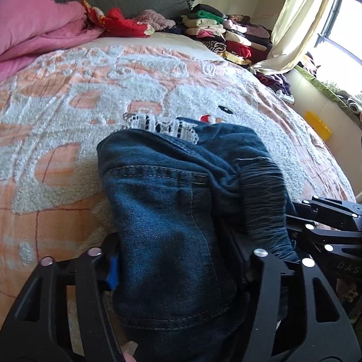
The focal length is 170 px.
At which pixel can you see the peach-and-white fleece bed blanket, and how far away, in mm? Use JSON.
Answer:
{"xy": [38, 125], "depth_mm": 152}

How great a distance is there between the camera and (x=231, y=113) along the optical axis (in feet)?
0.959

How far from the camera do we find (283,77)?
4.012ft

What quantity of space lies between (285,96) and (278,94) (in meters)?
0.071

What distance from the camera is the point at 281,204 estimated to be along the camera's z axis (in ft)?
0.319

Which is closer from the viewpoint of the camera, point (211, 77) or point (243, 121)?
point (243, 121)

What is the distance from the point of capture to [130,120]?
126mm

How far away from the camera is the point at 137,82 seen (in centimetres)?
26.1

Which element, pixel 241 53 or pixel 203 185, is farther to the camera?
pixel 241 53

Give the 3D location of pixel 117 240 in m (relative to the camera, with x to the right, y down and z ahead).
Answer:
(-0.035, 0.034, 0.088)

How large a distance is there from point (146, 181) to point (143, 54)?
508 mm

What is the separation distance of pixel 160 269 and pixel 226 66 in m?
0.694

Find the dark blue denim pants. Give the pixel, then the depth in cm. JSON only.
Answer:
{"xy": [176, 200], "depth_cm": 10.2}

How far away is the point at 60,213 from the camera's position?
0.108m

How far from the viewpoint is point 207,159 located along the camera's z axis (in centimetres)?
12.2

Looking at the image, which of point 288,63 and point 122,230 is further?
point 288,63

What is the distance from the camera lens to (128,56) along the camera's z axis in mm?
375

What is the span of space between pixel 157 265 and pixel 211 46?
171.6 centimetres

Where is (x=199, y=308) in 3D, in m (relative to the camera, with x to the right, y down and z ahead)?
(0.010, 0.068, 0.073)
